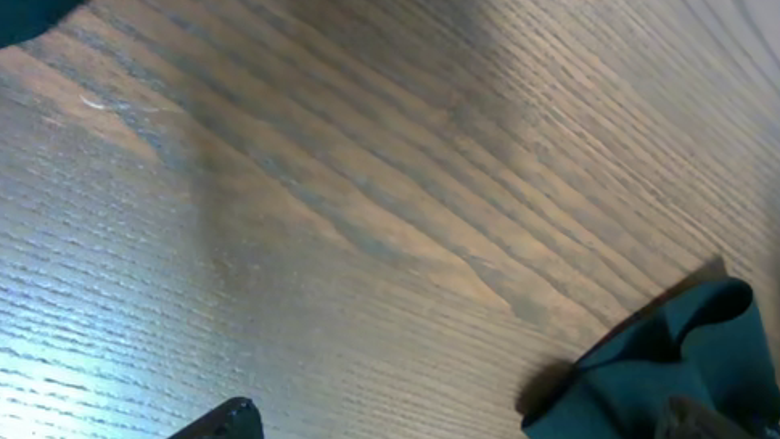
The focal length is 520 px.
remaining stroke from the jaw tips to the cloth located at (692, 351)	16.6 cm
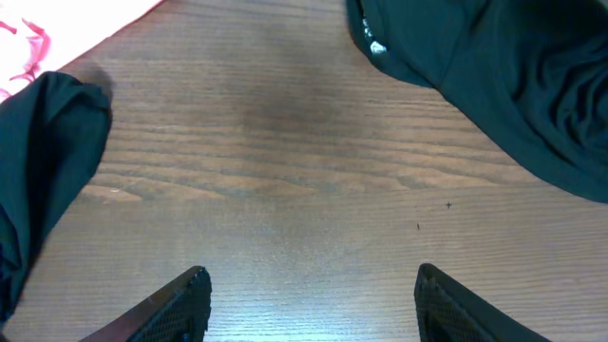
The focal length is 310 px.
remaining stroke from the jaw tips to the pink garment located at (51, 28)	25.3 cm
